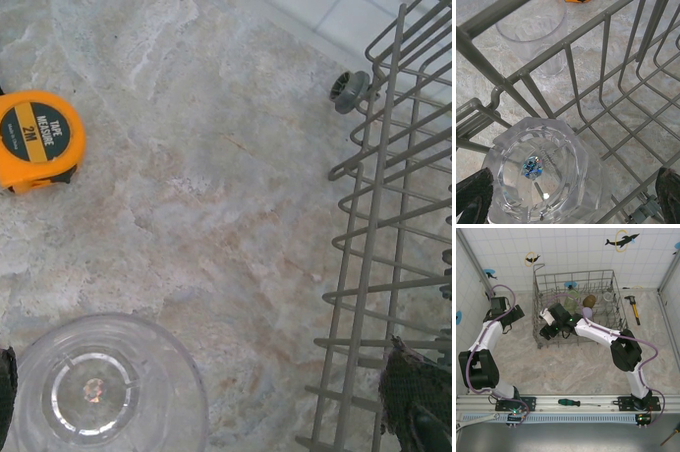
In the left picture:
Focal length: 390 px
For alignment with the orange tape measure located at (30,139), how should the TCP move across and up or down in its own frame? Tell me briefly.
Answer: Adjust 4.0 in to the left and 0.7 in up.
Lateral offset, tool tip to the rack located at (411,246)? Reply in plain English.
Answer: 7.4 in to the right to line up with the rack located at (411,246).
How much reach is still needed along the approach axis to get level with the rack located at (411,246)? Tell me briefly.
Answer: Around 8.8 in to go.
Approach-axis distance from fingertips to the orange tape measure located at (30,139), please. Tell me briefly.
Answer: 6.5 in along the approach axis.
